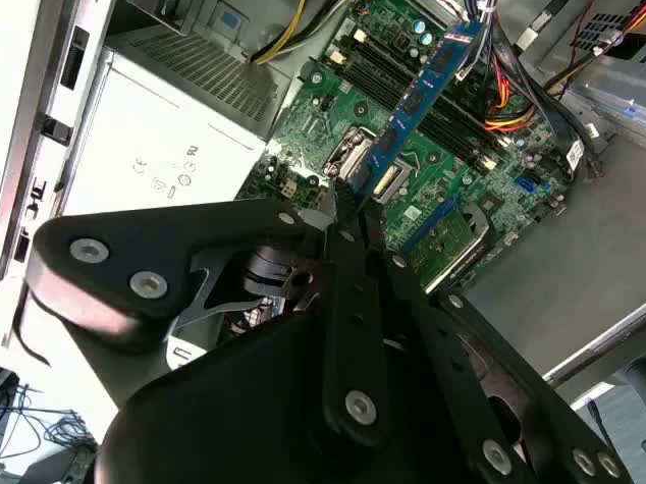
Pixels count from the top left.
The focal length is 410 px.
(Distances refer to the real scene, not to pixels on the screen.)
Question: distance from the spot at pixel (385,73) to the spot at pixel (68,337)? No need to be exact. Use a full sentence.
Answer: The spot at pixel (385,73) and the spot at pixel (68,337) sit about 0.29 metres from each other.

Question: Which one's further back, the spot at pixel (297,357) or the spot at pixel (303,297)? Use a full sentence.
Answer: Of the spot at pixel (297,357) and the spot at pixel (303,297), the one farther from the camera is the spot at pixel (303,297).

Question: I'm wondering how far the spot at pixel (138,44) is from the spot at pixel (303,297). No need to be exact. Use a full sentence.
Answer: Taking depth into account, the spot at pixel (303,297) and the spot at pixel (138,44) are 0.16 metres apart.

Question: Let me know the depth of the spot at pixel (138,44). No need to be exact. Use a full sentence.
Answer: The spot at pixel (138,44) appears at a camera distance of 0.19 metres.

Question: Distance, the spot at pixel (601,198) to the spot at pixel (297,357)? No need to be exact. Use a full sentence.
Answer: Measured point to point, the spot at pixel (601,198) and the spot at pixel (297,357) are 0.34 metres apart.

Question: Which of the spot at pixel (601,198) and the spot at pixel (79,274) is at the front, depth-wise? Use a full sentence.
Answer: Of the spot at pixel (601,198) and the spot at pixel (79,274), the one in front from the camera's view is the spot at pixel (79,274).

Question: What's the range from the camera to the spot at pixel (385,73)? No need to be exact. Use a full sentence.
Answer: Along the camera's viewing axis, the spot at pixel (385,73) is 0.31 metres out.

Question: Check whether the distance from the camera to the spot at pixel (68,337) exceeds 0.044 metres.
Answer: yes

